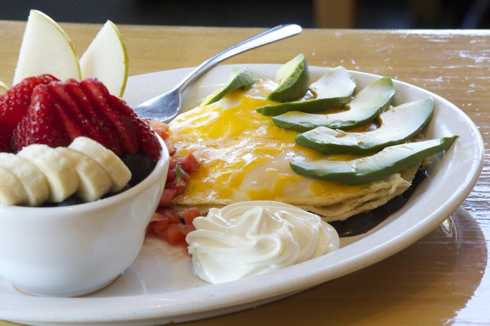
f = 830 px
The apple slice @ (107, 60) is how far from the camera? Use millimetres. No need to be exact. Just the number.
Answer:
561
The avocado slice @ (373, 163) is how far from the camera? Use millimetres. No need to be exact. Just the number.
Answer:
467
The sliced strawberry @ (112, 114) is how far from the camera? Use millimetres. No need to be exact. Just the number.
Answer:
394
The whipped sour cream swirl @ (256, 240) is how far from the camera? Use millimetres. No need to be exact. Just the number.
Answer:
412
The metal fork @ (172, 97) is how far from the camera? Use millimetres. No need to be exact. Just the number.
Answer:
606
